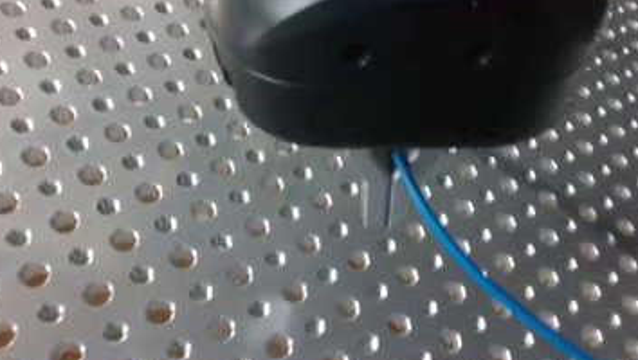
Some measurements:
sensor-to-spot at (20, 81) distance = 21 centimeters
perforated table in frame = Yes
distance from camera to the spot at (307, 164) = 22 centimeters
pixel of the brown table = Not in view
